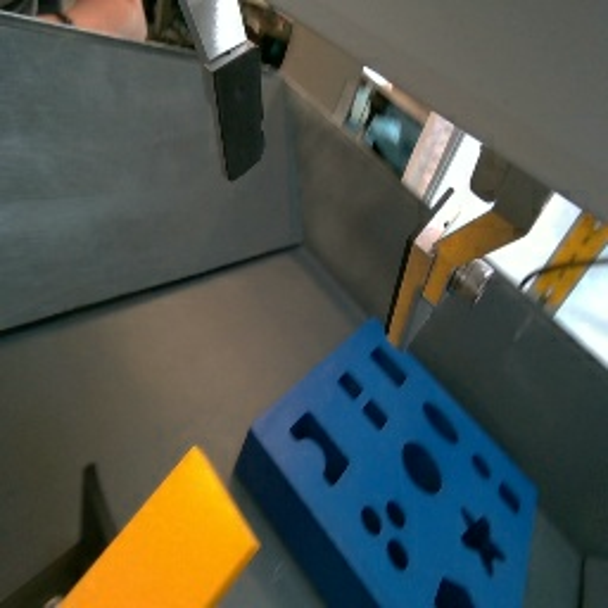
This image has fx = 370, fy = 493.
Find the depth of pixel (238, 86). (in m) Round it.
about 0.14 meters
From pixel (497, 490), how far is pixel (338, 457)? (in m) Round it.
about 0.18 meters
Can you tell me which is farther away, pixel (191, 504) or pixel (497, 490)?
pixel (497, 490)
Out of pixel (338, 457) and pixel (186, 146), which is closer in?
pixel (338, 457)
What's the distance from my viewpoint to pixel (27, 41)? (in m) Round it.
about 0.34 meters
